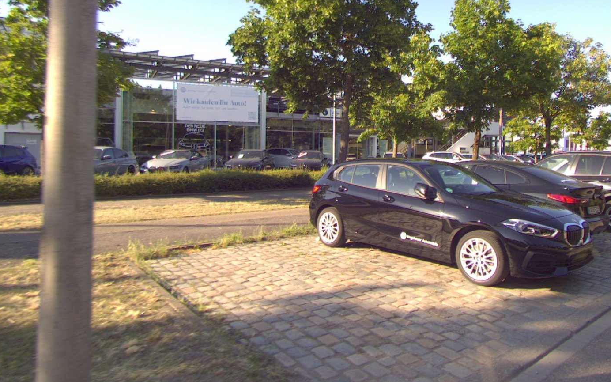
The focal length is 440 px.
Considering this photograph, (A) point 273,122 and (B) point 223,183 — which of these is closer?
(B) point 223,183

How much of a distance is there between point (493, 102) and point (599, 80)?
22.0 feet

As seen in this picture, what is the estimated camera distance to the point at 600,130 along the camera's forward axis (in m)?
26.7

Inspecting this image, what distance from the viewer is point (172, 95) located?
2948 centimetres

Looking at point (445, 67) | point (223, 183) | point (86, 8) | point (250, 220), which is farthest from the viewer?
point (445, 67)

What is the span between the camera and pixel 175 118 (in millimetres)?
29728

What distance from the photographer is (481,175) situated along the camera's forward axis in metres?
6.66

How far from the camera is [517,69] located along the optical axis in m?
15.6

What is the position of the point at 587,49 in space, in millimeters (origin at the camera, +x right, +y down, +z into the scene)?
(14400, -6922, 21206)

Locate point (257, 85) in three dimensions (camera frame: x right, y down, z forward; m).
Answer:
(-1.62, -3.45, 14.72)

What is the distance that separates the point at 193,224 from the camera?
857cm

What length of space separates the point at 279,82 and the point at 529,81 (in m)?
9.45

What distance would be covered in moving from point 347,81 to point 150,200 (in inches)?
253

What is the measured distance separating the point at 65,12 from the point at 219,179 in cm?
1260

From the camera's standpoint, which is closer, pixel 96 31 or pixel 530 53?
pixel 96 31

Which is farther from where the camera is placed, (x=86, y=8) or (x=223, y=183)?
(x=223, y=183)

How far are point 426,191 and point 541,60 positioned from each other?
43.4 feet

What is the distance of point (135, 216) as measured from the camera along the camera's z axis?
9191mm

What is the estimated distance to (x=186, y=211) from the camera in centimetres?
1005

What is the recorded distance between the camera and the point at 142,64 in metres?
33.3

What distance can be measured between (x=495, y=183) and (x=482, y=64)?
1337cm

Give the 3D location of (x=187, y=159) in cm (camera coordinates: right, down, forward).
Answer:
(-512, -134, 1935)

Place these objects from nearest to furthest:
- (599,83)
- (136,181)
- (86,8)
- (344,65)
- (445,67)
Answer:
1. (86,8)
2. (344,65)
3. (136,181)
4. (445,67)
5. (599,83)
